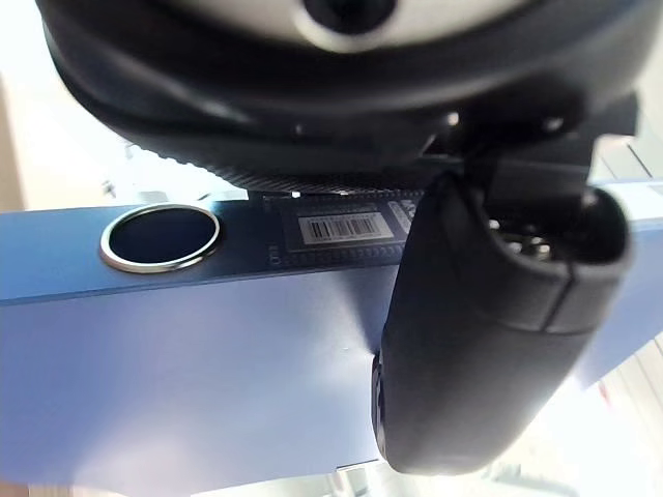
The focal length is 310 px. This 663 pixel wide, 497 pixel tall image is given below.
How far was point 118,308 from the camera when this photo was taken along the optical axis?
72 millimetres

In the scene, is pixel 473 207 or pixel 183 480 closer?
pixel 473 207

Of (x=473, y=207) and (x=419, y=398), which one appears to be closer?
(x=473, y=207)

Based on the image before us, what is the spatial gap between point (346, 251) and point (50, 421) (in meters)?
0.107

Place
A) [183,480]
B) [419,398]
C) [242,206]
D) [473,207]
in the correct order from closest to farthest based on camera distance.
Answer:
1. [473,207]
2. [419,398]
3. [242,206]
4. [183,480]

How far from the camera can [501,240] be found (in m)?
0.043

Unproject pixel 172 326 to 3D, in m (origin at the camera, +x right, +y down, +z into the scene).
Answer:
(-0.044, 0.016, 0.079)

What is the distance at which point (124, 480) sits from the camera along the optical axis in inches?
5.33

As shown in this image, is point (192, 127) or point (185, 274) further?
point (185, 274)

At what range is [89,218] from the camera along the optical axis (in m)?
0.081

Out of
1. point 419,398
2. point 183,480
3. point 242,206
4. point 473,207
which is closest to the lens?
point 473,207

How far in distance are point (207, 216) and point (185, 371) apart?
0.151ft

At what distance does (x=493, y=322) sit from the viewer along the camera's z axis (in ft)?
0.154

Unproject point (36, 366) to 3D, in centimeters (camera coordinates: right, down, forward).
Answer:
(-8.0, 2.6, 7.9)

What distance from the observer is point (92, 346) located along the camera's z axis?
0.257 feet

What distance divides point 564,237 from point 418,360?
3.3cm

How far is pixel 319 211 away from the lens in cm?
9.4

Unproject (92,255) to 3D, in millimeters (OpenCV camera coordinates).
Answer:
(-60, -2, 75)

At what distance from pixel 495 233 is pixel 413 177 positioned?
3.1 cm

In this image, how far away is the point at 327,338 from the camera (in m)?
0.096

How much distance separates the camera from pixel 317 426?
0.131m

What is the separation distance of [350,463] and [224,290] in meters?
0.145

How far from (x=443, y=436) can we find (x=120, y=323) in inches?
3.14
